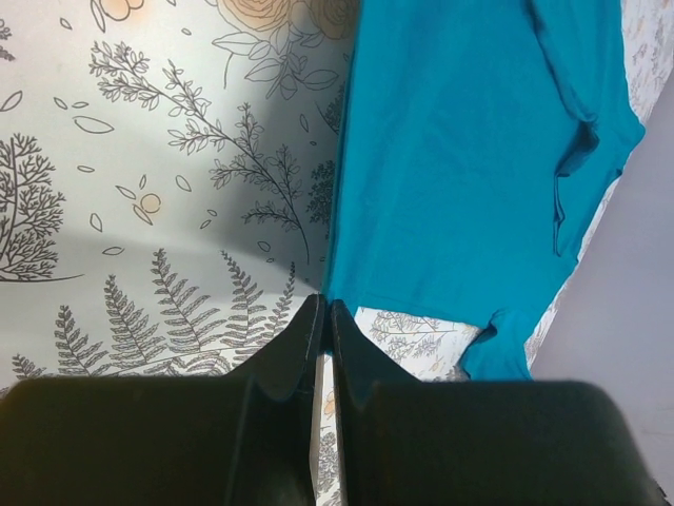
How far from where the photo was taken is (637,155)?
0.70 m

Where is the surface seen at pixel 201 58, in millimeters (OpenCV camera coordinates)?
(-45, -70, 144)

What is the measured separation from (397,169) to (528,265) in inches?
12.58

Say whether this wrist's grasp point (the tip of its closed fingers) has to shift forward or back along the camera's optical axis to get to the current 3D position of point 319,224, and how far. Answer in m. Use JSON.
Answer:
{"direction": "forward", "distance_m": 0.066}

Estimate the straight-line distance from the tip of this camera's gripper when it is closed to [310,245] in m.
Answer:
0.07

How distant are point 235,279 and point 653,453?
0.75 m

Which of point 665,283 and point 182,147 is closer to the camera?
point 182,147

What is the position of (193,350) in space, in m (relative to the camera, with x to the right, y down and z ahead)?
(-0.062, 0.042, 0.187)

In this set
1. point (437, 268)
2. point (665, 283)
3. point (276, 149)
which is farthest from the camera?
point (665, 283)

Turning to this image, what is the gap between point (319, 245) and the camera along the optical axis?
0.22 meters

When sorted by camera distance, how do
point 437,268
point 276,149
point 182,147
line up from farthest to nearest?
point 437,268 > point 276,149 > point 182,147

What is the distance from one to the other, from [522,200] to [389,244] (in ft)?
0.68

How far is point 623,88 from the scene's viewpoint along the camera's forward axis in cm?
47.6

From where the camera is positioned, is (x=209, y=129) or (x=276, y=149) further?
(x=276, y=149)

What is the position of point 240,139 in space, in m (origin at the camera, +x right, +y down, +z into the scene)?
(-0.036, -0.047, 0.166)

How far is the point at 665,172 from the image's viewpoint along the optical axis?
67.8 centimetres

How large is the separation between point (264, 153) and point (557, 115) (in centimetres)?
31.8

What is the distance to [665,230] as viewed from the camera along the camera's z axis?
66.3 cm

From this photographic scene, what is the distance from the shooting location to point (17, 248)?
0.13 m

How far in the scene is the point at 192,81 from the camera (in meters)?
0.14

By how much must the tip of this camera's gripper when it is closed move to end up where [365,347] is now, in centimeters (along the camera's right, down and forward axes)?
(1.0, 0.3, -5.4)

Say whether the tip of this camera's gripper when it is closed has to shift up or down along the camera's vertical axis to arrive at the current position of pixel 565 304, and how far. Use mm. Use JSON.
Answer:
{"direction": "down", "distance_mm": 66}

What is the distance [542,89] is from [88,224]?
0.34 metres

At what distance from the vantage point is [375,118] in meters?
0.20

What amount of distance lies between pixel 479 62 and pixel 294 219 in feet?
0.53

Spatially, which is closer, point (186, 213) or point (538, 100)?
point (186, 213)

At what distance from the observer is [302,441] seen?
0.06 meters
